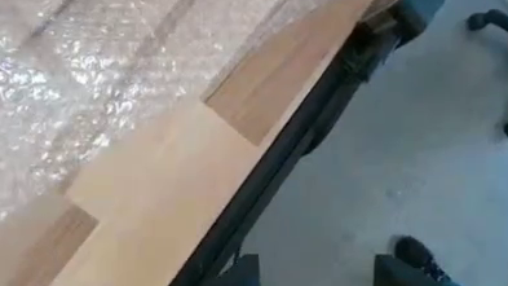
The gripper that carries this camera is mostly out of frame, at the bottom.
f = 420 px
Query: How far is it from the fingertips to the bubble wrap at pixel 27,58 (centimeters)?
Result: The distance separating the bubble wrap at pixel 27,58 from the fingertips is 20.5 cm.
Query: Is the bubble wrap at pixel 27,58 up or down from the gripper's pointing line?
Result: In the gripper's frame, the vertical direction toward the bubble wrap at pixel 27,58 is up.
